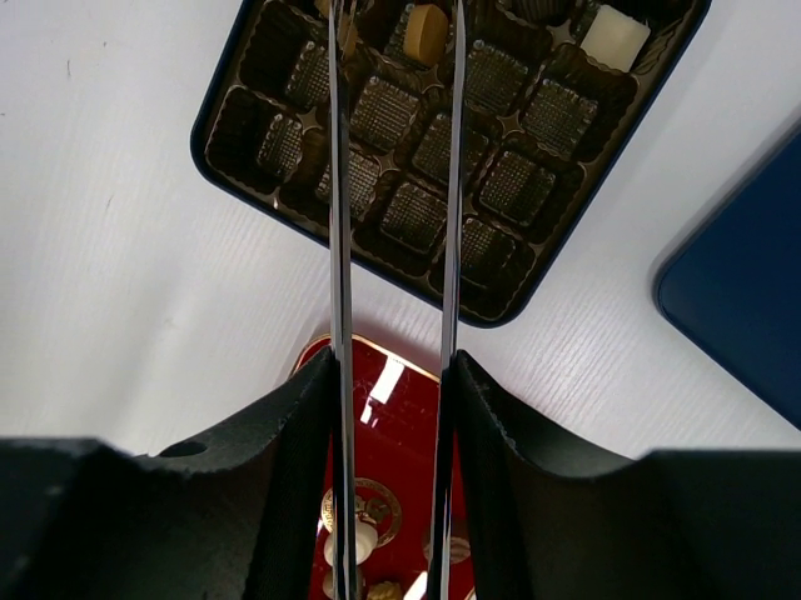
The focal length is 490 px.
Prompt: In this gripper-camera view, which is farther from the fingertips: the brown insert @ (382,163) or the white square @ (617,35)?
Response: the white square

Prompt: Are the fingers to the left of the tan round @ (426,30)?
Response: yes

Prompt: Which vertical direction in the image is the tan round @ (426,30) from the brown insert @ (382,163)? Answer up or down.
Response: up

